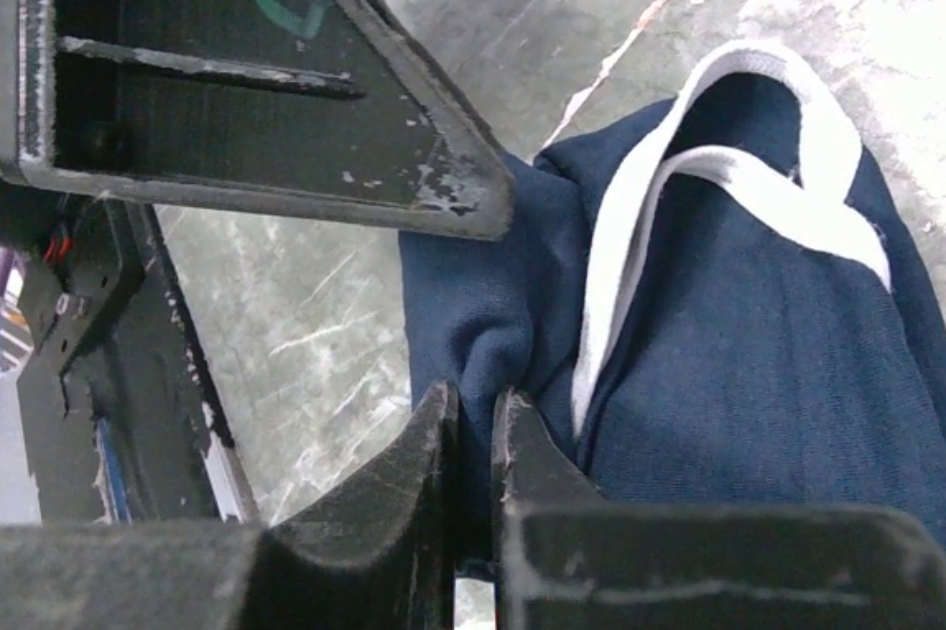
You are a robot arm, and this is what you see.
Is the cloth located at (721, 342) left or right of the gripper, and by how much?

Estimate: 0.045 meters right.

